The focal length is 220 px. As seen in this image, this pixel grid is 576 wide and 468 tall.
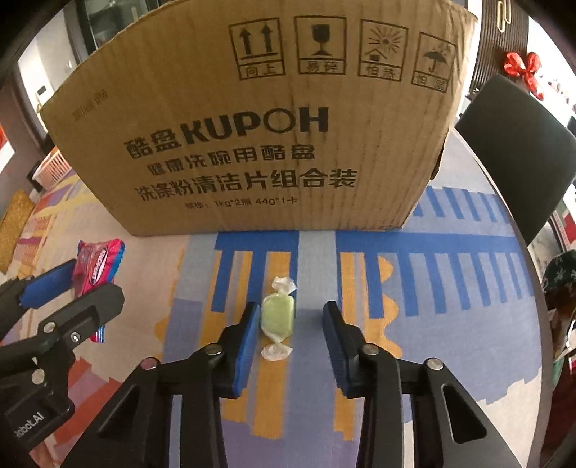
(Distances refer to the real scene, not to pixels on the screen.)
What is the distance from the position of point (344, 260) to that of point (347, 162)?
0.068 m

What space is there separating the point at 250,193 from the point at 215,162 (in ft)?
0.094

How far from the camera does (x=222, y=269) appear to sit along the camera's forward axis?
0.150m

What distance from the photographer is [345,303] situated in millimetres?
131

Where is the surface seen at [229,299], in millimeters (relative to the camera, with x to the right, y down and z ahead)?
(-40, 34, 138)

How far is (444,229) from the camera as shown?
15.0 centimetres

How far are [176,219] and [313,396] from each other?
0.481 feet

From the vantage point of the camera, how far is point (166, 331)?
0.128 meters

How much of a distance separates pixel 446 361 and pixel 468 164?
0.227 metres

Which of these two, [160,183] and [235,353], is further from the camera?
[160,183]

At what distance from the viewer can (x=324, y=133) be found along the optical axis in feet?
0.279

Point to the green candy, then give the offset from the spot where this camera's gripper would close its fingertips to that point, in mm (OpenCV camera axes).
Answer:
(277, 316), offset (-9, 2, -9)

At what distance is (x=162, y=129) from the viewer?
7.9 centimetres

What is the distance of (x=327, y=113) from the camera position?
2.99 inches

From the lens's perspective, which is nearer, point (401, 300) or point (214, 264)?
point (401, 300)

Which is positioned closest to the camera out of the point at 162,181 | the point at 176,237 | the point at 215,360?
the point at 215,360

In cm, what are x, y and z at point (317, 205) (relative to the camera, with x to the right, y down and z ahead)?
(1.6, -2.5, 13.0)

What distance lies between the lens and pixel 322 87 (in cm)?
6.6
